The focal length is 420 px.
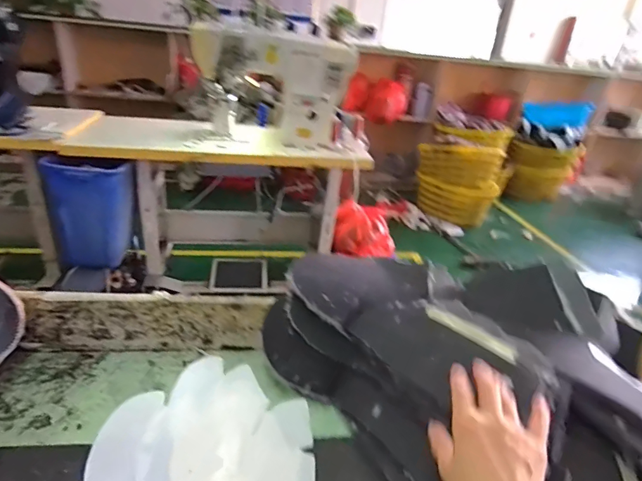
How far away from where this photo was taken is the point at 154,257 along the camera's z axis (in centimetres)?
179.1

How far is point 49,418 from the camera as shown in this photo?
0.53 meters

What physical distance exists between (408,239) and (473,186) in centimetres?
54.6

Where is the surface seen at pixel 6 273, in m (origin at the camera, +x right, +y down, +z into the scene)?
(-1.397, 0.145, 1.876)

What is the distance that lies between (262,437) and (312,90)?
4.410 feet

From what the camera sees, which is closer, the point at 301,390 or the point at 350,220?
the point at 301,390

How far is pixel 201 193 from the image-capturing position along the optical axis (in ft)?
6.59

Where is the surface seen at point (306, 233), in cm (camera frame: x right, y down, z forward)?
(-7.2, -3.6, 207.7)

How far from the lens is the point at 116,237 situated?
1.60 m

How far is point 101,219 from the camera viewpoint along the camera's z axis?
1.54 meters

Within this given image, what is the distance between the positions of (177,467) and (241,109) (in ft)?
8.65

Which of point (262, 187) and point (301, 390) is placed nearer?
point (301, 390)

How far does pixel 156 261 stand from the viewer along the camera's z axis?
5.745ft

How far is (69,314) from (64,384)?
0.313 ft

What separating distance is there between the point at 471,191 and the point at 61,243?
230.5 cm

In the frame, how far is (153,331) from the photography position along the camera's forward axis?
63.9cm

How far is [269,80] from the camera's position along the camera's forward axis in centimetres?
154.9

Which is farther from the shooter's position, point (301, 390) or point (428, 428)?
point (301, 390)

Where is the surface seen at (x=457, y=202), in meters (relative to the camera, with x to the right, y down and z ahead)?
(0.898, -0.253, 2.790)

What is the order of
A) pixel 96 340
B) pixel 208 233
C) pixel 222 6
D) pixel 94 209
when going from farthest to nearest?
pixel 222 6
pixel 208 233
pixel 94 209
pixel 96 340

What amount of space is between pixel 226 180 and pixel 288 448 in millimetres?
1665

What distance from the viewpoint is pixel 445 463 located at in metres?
0.37

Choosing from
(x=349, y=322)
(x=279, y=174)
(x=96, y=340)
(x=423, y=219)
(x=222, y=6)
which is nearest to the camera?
(x=349, y=322)
